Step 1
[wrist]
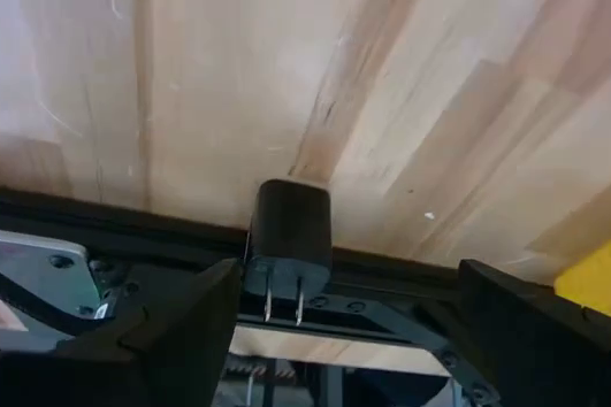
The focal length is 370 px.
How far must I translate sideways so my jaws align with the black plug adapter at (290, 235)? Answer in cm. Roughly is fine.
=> Left by 2 centimetres.
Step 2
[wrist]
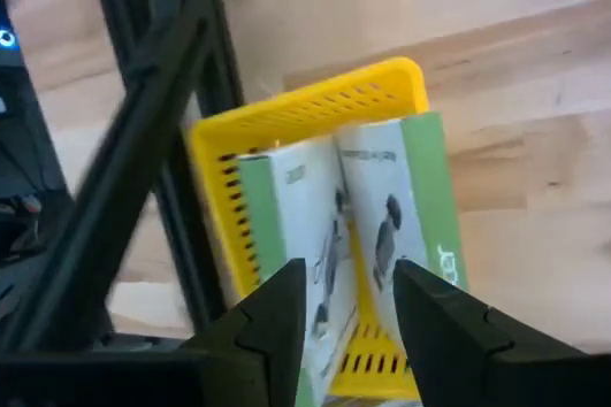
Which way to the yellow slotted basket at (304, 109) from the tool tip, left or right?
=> Left.
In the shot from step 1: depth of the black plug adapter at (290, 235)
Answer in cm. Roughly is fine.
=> About 15 centimetres.
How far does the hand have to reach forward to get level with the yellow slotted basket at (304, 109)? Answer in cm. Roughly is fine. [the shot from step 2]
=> About 9 centimetres.
